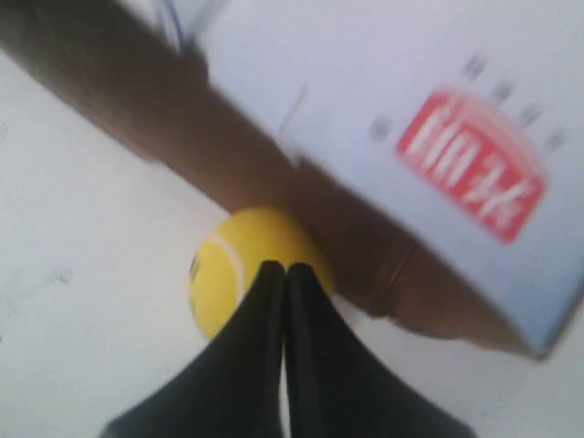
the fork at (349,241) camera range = fork not visible
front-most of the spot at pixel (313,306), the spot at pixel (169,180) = the spot at pixel (313,306)
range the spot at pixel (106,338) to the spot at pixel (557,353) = 220 millimetres
